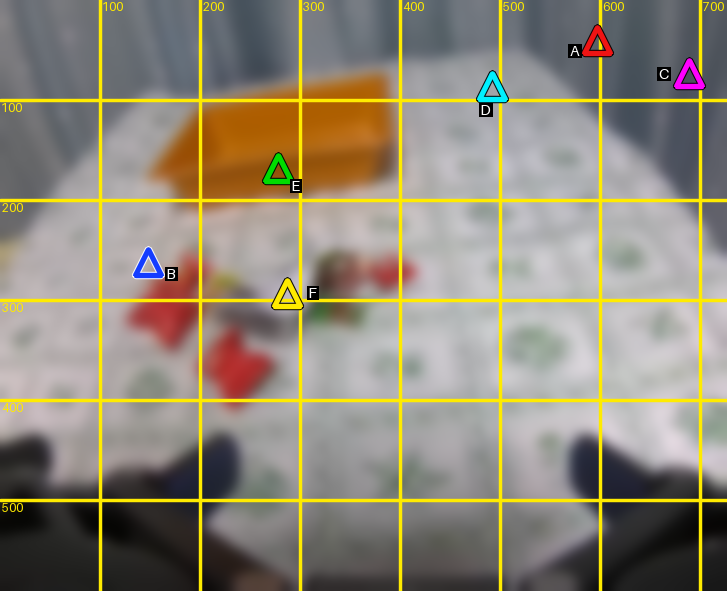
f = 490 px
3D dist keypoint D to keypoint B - 55.0 cm.
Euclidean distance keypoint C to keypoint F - 105.1 cm.
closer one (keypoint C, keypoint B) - Keypoint B.
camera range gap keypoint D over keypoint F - 30.9 cm.
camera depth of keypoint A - 89.3 cm.
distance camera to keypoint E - 51.1 cm.
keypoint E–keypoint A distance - 81.0 cm.
